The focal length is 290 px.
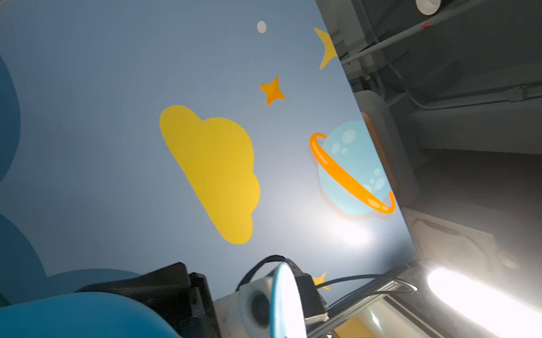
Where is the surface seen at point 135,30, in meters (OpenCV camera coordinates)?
(-0.280, -0.260, 0.598)

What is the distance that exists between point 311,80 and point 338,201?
0.931 feet

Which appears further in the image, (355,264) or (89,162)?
(355,264)

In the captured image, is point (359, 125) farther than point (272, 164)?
Yes

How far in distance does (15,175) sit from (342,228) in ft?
2.62

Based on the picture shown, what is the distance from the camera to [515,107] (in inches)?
80.85

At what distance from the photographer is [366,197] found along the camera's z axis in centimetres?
80.8

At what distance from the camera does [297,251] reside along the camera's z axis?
2.526 ft

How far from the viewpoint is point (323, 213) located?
2.548 ft

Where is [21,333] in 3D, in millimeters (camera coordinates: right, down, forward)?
(-106, 64, 96)

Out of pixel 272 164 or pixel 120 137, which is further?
pixel 272 164

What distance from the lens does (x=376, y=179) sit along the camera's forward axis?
0.81m

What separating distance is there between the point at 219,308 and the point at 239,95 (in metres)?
0.54

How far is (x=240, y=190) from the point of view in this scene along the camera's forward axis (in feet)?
2.31

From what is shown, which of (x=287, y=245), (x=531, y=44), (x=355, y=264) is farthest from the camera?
(x=531, y=44)

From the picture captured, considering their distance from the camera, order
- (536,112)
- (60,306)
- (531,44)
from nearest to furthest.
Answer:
(60,306) → (536,112) → (531,44)

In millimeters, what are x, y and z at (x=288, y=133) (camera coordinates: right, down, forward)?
(36, -71, 722)

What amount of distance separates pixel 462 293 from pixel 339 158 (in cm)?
38.5

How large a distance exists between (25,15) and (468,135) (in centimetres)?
261.2

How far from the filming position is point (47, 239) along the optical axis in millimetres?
577

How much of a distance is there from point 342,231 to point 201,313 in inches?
25.61

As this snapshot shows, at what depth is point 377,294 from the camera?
0.82 meters

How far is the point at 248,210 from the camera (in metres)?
0.72
